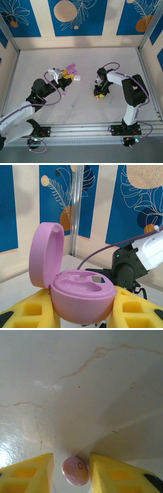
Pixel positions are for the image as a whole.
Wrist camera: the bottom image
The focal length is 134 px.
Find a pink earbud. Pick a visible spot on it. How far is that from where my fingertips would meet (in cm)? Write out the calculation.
Where the fingertips would meet: pixel (71, 459), depth ≈ 9.4 cm
Pink earbud: pixel (75, 471), depth ≈ 8.8 cm
Ahead = object depth − fingertip depth = 8.8 − 9.4 = -0.6 cm
Right of the fingertips ≈ 0.3 cm
Down from the fingertips ≈ 0.6 cm
Distance = √(ahead² + right² + down²) = √((-0.6)² + 0.3² + 0.6²) = 0.9 cm
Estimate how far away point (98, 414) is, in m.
0.068
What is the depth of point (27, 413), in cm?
8.7
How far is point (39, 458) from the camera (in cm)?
8.1
